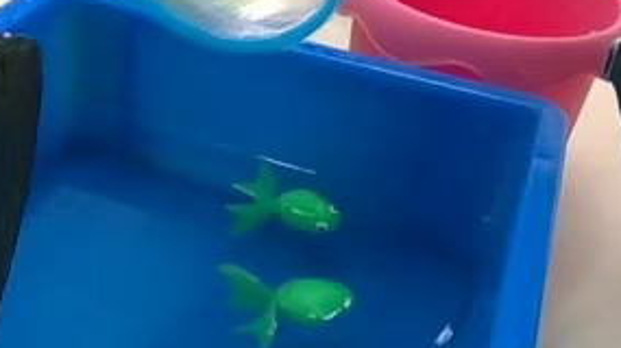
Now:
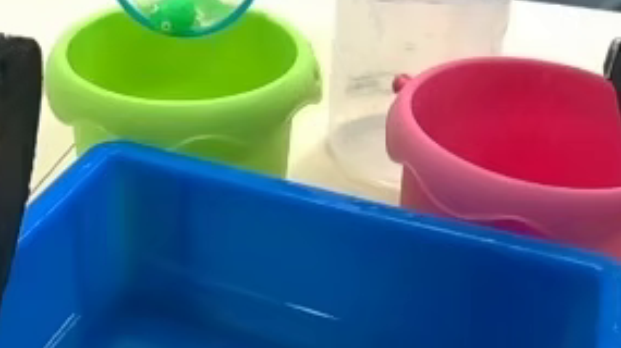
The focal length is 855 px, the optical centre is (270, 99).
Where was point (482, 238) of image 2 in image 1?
[425, 78]
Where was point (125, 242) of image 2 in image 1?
[71, 83]
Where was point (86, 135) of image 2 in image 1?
out of view
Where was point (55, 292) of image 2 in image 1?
out of view
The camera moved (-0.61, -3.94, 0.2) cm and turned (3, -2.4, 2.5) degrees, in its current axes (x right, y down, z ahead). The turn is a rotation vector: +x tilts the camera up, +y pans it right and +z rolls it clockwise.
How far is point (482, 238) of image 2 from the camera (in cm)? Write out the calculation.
Same point in image 1: (425, 78)
Lens distortion: small
Without the rotation = (425, 78) rotated by (-3, 2.4, -2.5) degrees = (462, 115)
Parallax in y = 115 - 238 = -123 px
Pixels from centre = 115 - 99 = 16 px
Depth = (focal length * move down - pixels from centre * move ahead) / parallax = (855 * (-3.94) - 16 * 0.2) / (-123) = (-3368.7 - 3.2) / (-123) = -3371.9 / (-123) = 27.4 cm
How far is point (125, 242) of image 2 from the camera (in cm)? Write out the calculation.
Same point in image 1: (71, 83)
Lens distortion: small
Without the rotation = (71, 83) rotated by (-3, 2.4, -2.5) degrees = (109, 136)
Parallax in y = 136 - 242 = -106 px
Pixels from centre = 136 - 99 = 37 px
Depth = (focal length * move down - pixels from centre * move ahead) / parallax = (855 * (-3.94) - 37 * 0.2) / (-106) = (-3368.7 - 7.4) / (-106) = -3376.1 / (-106) = 31.8 cm
